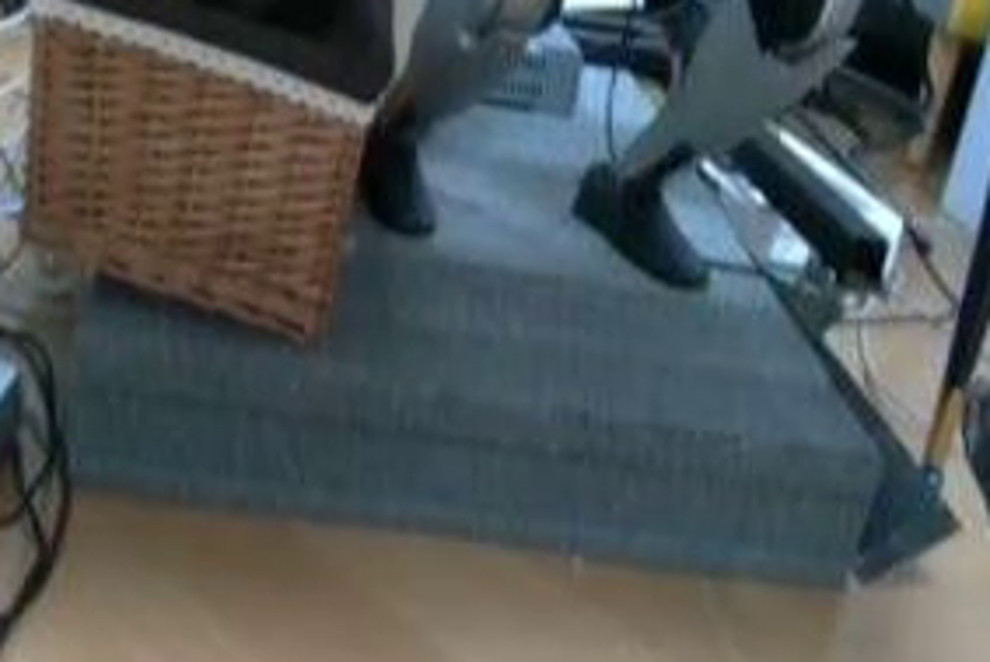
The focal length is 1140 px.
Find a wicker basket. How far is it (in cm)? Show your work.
Location: (194, 173)
Endpoints: (32, 117), (343, 223)
Size in pixels = √((343 - 32)² + (223 - 117)²) = 329 px
Actual size ≈ 28.2 cm
Depth = focal length × actual size / size in pixels = 1140 × 28.2 / 329 = 97.7 cm
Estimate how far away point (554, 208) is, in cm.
143.5
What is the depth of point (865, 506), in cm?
108.3
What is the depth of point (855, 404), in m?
1.217
